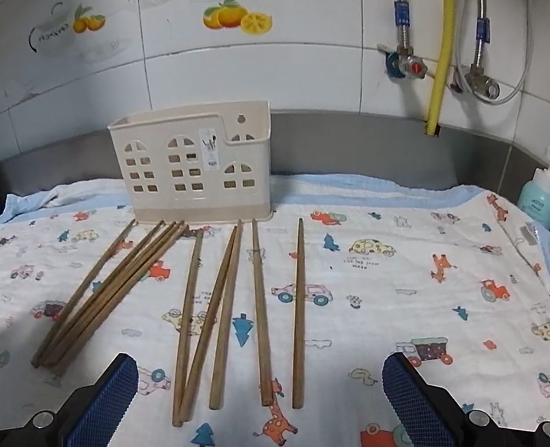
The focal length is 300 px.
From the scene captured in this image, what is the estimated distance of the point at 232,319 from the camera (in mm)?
250

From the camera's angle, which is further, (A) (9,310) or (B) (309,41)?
(B) (309,41)

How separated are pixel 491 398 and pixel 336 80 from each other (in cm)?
44.5

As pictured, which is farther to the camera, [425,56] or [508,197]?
[508,197]

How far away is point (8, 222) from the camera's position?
435mm

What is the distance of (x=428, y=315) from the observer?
24.8 centimetres

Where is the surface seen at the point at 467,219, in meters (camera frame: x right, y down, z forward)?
(0.293, -0.017, 0.396)

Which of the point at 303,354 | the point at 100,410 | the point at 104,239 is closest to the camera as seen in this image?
the point at 100,410

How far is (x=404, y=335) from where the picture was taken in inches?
9.10

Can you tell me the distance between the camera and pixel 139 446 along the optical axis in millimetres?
150

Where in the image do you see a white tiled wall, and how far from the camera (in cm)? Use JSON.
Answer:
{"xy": [308, 60], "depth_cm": 40.8}

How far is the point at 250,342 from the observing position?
23.1cm

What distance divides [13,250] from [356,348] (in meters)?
0.509

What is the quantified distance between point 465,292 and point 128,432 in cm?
33.8

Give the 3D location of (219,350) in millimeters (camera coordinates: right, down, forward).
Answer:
(-43, 97, 216)

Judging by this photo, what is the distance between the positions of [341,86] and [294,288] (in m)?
0.323

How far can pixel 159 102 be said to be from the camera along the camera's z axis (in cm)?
43.9

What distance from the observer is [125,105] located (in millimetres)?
437

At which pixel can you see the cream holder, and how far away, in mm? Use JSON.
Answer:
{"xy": [192, 168], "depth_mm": 342}
